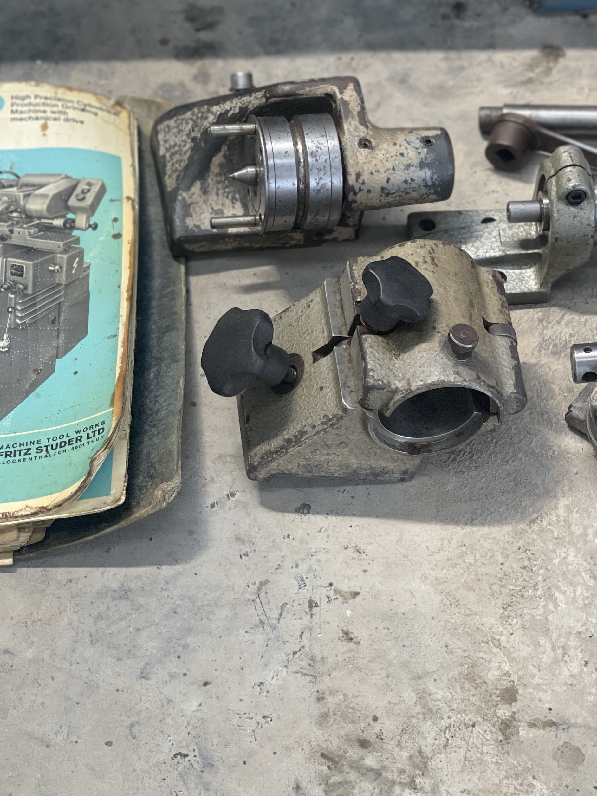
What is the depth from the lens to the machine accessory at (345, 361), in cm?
121.1
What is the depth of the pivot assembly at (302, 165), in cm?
131.8
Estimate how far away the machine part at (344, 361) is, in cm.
121.1
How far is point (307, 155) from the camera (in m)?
1.284
